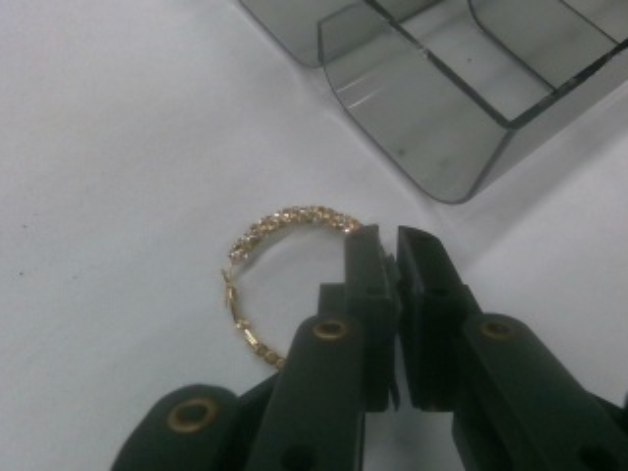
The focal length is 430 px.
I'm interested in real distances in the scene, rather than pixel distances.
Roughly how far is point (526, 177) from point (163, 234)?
0.105 metres

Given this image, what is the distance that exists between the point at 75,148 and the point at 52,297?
0.045 meters

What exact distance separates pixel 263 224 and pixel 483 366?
0.233 feet

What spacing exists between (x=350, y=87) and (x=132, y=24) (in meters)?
0.081

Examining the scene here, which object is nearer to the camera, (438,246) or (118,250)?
(438,246)

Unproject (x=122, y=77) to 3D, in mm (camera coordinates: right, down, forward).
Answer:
(-60, -50, 138)

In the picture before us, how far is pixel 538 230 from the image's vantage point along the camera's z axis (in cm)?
11.6

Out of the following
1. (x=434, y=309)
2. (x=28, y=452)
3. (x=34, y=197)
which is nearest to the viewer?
(x=434, y=309)

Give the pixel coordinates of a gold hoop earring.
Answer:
(267, 269)

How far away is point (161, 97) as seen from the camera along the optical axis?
5.32 inches

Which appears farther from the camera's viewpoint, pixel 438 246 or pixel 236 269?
pixel 236 269

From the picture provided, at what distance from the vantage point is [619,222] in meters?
0.116

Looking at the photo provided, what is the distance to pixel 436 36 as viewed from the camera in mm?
141

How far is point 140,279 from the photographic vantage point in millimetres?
113

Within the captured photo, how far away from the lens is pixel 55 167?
0.126 meters

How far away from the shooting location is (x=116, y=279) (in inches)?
4.44

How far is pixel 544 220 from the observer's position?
11.7cm

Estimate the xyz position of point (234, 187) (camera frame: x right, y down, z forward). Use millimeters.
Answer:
(-22, -14, 123)
